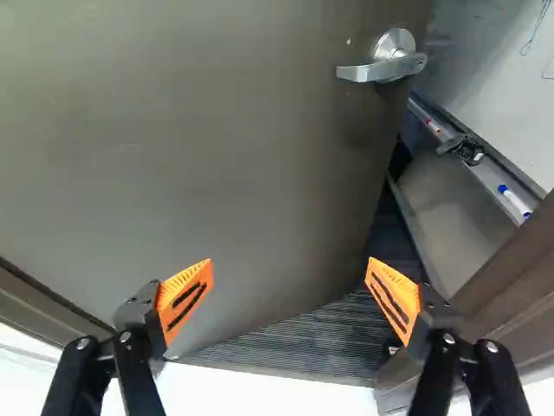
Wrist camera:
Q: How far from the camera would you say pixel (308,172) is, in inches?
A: 18.8 in, roughly.
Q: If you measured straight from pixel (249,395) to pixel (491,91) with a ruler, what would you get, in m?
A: 1.374 m
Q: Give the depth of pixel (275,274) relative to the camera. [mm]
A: It's roughly 707 mm from the lens.
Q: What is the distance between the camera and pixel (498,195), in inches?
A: That's 22.6 in.
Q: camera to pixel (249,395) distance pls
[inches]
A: Around 30.5 in.
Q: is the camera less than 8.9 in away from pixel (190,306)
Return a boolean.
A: True
